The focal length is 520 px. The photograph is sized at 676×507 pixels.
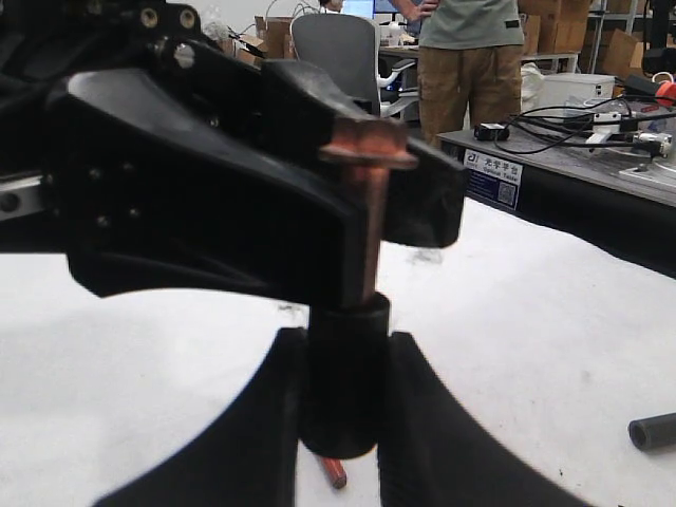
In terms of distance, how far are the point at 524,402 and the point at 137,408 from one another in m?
0.280

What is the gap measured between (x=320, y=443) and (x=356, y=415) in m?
0.010

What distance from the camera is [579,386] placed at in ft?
1.335

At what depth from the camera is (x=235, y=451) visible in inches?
2.99

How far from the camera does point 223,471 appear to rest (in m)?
0.071

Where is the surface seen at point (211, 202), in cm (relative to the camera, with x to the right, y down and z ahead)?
(-2.6, -0.6, 10.4)

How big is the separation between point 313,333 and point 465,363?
1.156 feet

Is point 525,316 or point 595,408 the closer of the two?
point 595,408

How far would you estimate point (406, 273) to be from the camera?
60.0 cm

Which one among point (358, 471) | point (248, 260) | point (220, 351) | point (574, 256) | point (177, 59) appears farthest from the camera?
point (574, 256)

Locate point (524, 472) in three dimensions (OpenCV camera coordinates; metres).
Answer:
(0.025, 0.032, 0.071)

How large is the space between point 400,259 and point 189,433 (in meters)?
0.345

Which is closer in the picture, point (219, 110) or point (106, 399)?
point (219, 110)

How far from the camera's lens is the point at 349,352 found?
0.108 metres

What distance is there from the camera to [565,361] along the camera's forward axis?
438mm

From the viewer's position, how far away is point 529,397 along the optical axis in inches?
15.53

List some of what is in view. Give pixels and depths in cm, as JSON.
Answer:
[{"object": "smooth black cylindrical sleeve", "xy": [344, 386], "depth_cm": 11.0}, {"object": "copper-toned flanged hex bolt", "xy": [368, 201], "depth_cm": 10.2}]

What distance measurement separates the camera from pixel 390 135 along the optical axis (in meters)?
0.098
